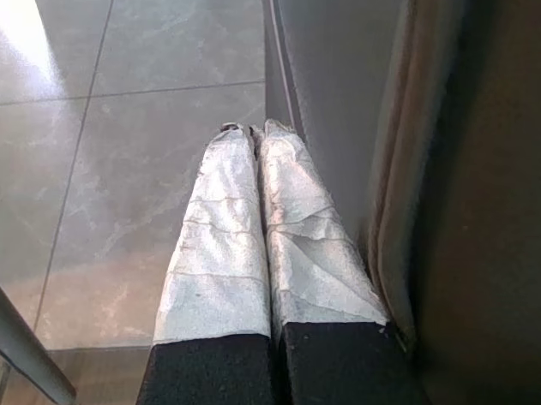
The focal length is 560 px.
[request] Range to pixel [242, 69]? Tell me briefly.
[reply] Close to 1260 mm.
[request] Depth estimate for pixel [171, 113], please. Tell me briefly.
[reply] 1165 mm from the camera.
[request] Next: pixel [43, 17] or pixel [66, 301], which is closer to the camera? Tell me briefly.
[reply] That's pixel [66, 301].
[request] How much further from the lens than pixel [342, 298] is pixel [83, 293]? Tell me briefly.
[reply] Depth difference is 787 mm.
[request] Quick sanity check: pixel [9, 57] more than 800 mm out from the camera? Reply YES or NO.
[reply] YES.
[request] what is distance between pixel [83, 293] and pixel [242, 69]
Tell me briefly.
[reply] My estimate is 638 mm.
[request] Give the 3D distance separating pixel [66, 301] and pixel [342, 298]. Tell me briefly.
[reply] Looks like 859 mm.
